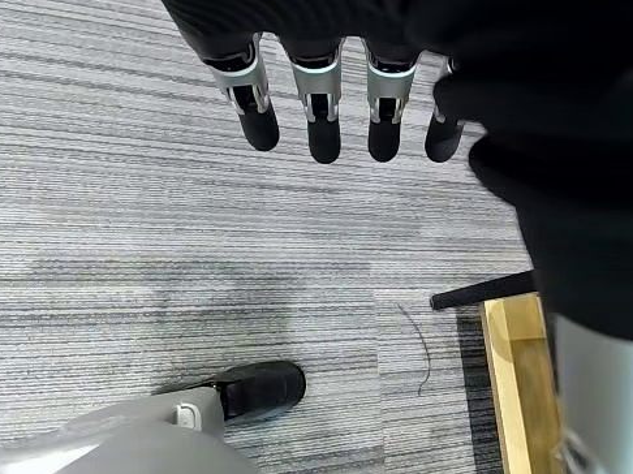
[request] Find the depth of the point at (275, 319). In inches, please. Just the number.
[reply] 23
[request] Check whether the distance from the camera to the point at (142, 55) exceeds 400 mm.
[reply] Yes.
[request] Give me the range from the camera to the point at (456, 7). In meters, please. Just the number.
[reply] 0.05
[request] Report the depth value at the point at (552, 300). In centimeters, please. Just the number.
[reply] 7
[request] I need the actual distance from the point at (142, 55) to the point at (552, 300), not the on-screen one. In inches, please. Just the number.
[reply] 28
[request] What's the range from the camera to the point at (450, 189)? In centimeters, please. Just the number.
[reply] 70
